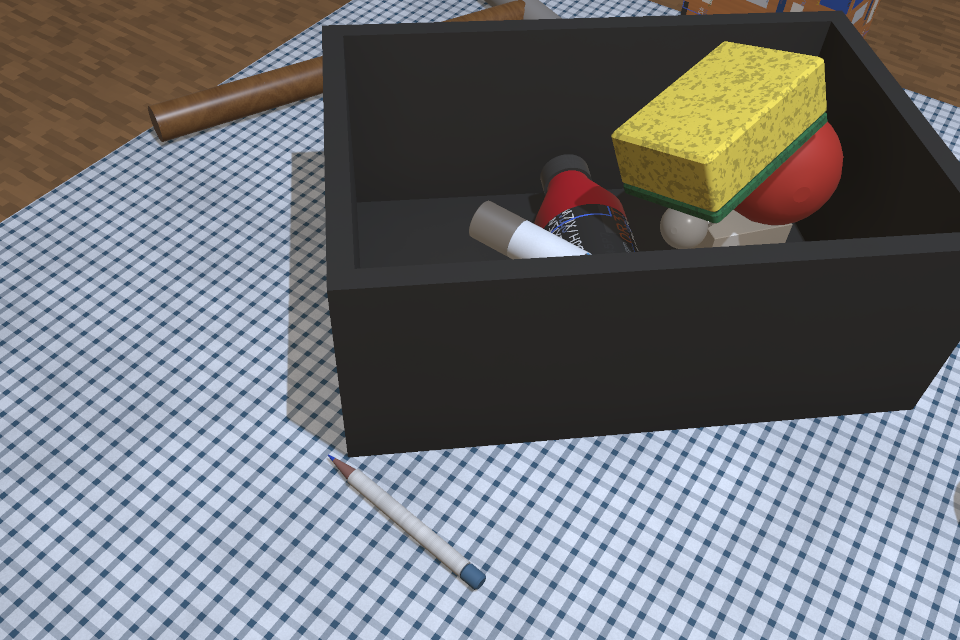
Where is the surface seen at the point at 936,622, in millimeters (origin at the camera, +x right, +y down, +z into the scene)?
(204, 135, 393)

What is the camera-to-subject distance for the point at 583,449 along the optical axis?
447 millimetres

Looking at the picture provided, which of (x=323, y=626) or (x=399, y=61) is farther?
(x=399, y=61)

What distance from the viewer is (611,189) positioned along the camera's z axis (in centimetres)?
58.0

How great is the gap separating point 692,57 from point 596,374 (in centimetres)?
21.5

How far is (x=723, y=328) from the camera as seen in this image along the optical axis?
39.9 centimetres

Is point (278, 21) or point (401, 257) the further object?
point (278, 21)

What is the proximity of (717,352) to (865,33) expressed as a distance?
0.967 feet

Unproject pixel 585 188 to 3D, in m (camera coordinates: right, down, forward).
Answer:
(0.059, -0.074, 0.496)

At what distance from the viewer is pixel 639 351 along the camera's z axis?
40.4 centimetres

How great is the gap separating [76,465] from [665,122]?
0.330m

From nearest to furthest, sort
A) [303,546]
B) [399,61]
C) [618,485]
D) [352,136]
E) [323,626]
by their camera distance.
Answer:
[323,626] → [303,546] → [618,485] → [399,61] → [352,136]

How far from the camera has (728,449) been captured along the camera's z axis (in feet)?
1.478

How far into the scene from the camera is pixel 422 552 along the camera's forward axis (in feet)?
1.330

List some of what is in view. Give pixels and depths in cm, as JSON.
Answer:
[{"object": "pen", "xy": [412, 525], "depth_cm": 40.5}, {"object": "sponge", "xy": [721, 129], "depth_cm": 40.8}]

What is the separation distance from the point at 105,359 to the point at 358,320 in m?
0.187

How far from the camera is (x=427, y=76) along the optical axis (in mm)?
499

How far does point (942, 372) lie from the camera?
0.491 meters
